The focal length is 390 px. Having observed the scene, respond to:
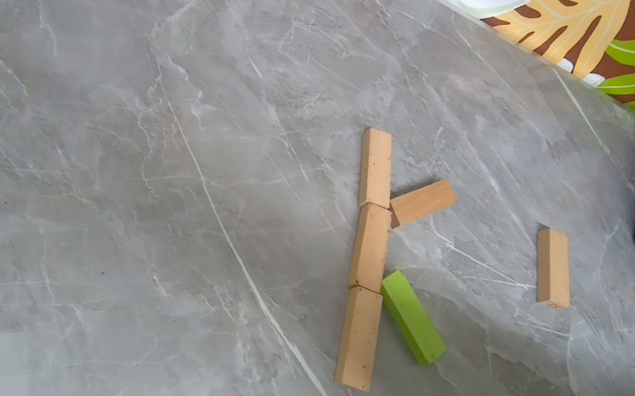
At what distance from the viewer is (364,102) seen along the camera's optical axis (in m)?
0.435

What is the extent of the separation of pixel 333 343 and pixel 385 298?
0.062 meters

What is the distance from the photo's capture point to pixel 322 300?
33.4cm

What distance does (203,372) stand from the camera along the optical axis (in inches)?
10.63

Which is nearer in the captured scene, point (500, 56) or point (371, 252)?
point (371, 252)

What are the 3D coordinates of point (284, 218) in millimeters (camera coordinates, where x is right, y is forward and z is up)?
(-32, 346, -18)

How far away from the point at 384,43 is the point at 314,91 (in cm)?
11.9

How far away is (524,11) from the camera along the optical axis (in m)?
0.593

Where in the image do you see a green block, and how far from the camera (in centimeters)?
(413, 315), 35.2 centimeters

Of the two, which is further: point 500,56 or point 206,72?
point 500,56

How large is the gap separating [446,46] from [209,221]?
365 millimetres

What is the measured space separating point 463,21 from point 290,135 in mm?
306

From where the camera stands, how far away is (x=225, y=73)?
375mm

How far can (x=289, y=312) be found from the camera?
317mm

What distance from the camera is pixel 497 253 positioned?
0.438 meters

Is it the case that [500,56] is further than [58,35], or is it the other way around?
[500,56]

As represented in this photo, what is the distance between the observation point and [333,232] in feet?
1.191

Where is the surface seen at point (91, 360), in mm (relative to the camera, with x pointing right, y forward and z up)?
(-156, 240, -105)
